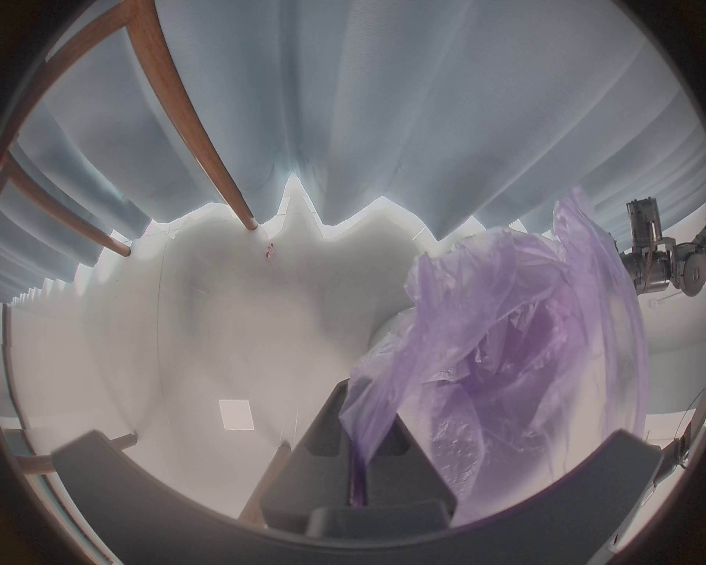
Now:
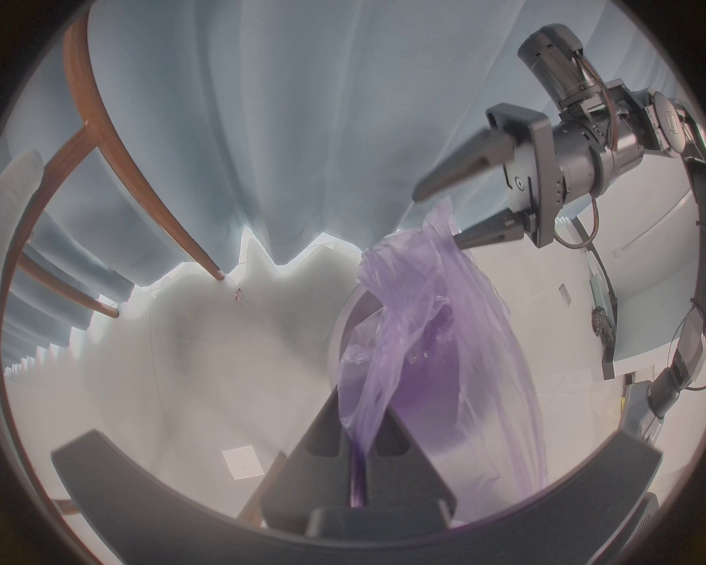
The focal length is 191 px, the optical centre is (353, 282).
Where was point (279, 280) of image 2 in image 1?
[321, 243]
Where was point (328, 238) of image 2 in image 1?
[387, 203]
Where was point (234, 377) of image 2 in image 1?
[248, 344]
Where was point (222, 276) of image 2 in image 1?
[254, 226]
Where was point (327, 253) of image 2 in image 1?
[383, 221]
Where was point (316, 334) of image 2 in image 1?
[353, 313]
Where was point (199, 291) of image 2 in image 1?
[224, 239]
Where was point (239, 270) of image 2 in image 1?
[275, 223]
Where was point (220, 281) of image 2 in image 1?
[251, 231]
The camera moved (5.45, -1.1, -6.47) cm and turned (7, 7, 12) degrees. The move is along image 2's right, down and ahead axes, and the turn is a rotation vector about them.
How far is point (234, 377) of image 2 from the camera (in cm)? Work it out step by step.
Same point in image 1: (248, 344)
Lens distortion: too large to triangulate
Depth by eye ≈ 32.2 cm
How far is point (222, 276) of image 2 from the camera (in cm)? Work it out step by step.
Same point in image 1: (254, 226)
Lens distortion: too large to triangulate
Depth by eye ≈ 37.0 cm
